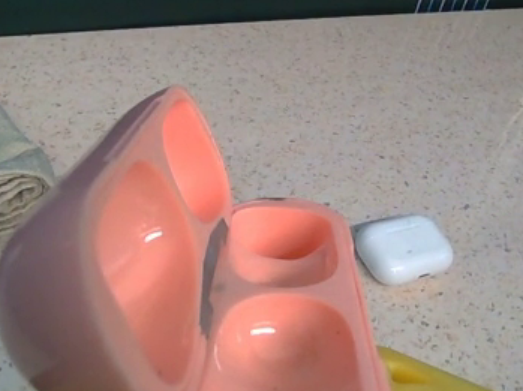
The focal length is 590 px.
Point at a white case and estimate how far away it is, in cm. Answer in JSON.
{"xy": [403, 249], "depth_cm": 36.2}
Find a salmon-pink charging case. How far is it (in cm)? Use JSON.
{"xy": [294, 385], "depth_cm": 6.3}
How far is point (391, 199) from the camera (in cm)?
42.5
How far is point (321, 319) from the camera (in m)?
0.068
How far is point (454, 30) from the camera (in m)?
0.662
